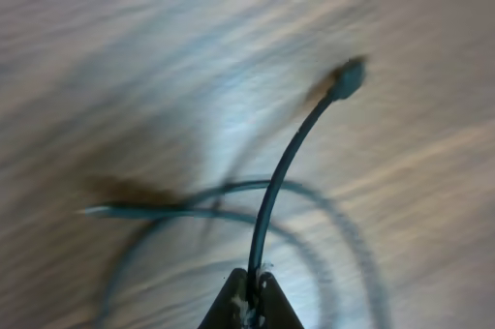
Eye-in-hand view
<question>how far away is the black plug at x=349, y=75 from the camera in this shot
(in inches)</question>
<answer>It's roughly 6.8 in from the lens.</answer>
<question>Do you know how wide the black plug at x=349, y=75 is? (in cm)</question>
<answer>Approximately 1.5 cm.</answer>
